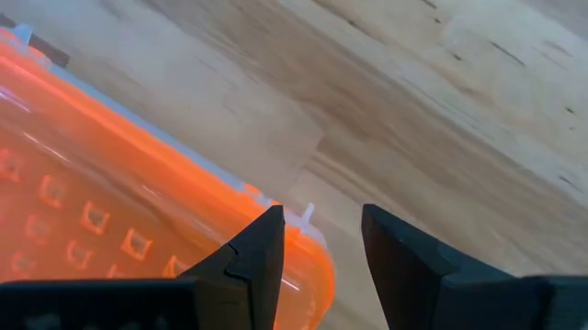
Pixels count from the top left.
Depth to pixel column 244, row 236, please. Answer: 7.8 cm
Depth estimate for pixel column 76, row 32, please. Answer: 15.4 cm
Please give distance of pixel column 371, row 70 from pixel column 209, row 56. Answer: 8.1 cm
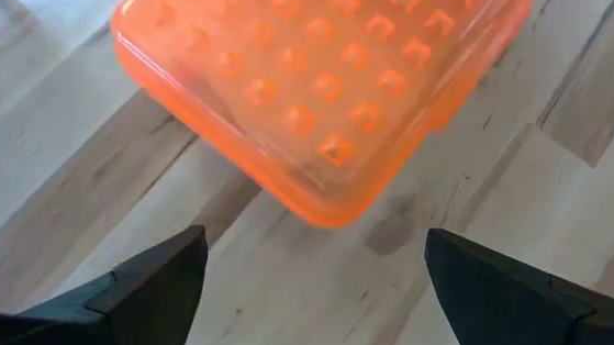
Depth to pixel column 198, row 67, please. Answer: 13.4 cm
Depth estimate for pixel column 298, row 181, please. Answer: 13.4 cm
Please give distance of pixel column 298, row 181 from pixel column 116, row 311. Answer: 8.4 cm
